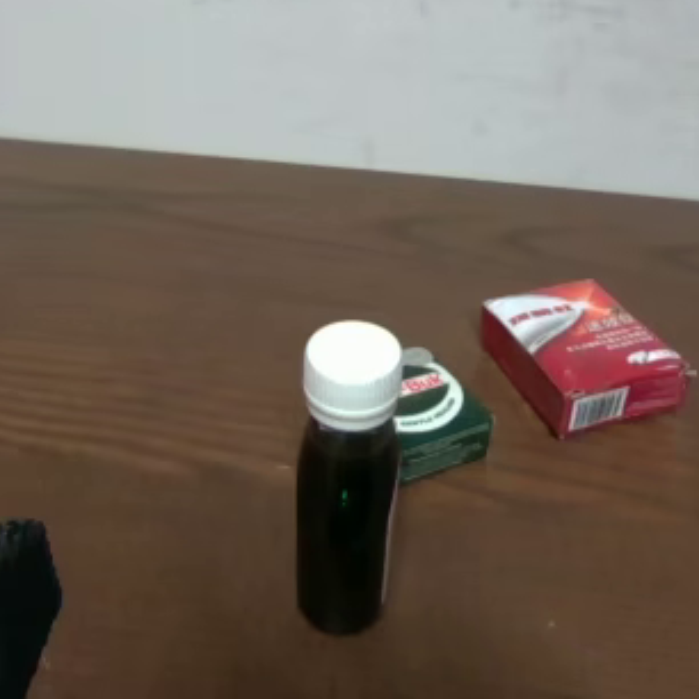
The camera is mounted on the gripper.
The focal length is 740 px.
Can you estimate how wide the small dark bottle at pixel (350, 359) actually is (mm)? Number only.
30
distance the dark green Zam-Buk ointment box at pixel (442, 416) and the red box at pixel (599, 375)
I need it in mm. Number only.
81
Does the small dark bottle at pixel (350, 359) or the dark green Zam-Buk ointment box at pixel (442, 416) sit farther from the camera?
dark green Zam-Buk ointment box
